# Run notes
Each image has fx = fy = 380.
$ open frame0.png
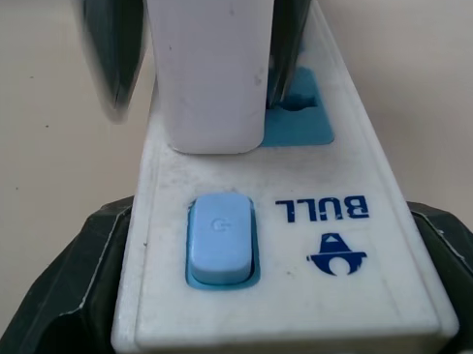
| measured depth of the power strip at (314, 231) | 0.072 m. |
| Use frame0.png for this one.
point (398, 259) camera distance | 0.068 m. |
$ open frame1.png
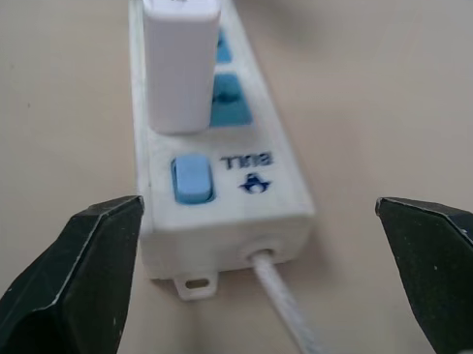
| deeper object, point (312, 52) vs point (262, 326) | Point (312, 52). |
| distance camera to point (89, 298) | 0.065 m. |
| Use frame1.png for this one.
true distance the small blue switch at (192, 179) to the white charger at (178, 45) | 0.043 m. |
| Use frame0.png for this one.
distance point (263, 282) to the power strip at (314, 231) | 0.014 m. |
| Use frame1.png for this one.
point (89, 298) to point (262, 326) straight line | 0.082 m. |
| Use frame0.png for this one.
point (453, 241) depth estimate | 0.070 m. |
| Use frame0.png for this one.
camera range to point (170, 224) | 0.072 m. |
